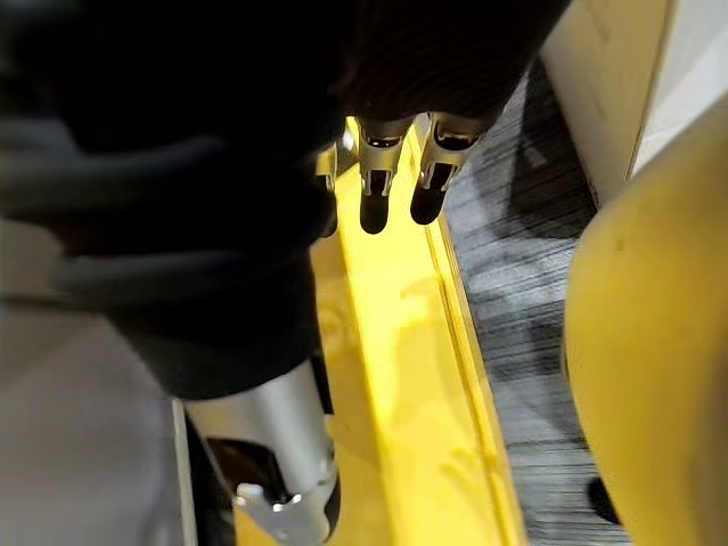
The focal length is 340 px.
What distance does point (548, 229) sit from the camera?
503 millimetres

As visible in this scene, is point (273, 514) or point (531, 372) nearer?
point (273, 514)

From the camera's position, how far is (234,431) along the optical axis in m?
0.066

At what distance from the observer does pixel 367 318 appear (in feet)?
1.371

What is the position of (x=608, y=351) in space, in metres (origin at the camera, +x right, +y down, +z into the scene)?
(0.078, 0.025, 0.111)

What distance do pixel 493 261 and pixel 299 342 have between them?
519mm

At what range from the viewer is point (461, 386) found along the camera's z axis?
361mm

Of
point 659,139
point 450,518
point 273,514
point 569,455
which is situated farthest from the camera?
point 569,455

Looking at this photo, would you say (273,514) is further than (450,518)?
No

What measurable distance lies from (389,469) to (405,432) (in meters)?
0.050

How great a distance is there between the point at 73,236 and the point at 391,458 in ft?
1.353

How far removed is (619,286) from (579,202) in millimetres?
449

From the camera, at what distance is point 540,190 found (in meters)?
0.509

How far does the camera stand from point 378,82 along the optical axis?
6.9 cm

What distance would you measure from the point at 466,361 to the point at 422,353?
48 millimetres

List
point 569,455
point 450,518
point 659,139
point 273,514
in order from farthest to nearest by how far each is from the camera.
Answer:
point 569,455
point 450,518
point 659,139
point 273,514

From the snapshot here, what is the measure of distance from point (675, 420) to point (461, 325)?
295 mm

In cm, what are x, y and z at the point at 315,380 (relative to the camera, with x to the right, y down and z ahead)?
(-1.1, 2.3, 7.4)

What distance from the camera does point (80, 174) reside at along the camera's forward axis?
41 mm

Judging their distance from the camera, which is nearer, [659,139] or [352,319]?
[659,139]

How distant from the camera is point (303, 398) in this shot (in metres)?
0.071

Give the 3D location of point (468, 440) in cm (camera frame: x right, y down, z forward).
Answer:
(10.9, 17.5, 35.4)

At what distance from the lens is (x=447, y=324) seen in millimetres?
372
